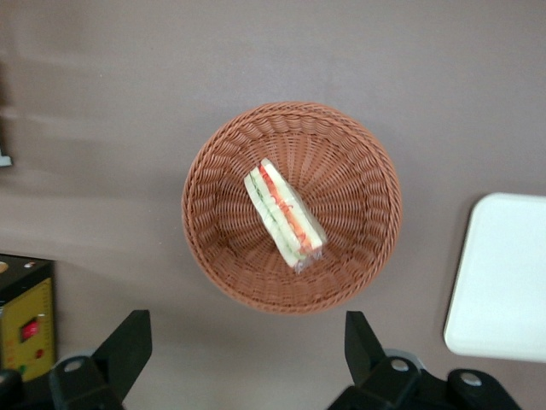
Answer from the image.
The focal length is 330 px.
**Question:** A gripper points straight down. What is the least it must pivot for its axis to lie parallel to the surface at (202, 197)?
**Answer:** 30 deg

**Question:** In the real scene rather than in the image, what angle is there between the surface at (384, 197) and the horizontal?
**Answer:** 67 deg

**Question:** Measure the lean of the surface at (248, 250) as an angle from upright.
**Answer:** 85 deg

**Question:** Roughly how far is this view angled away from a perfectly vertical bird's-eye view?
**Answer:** 13 deg

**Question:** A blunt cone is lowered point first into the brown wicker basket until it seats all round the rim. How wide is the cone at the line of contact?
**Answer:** 274 mm

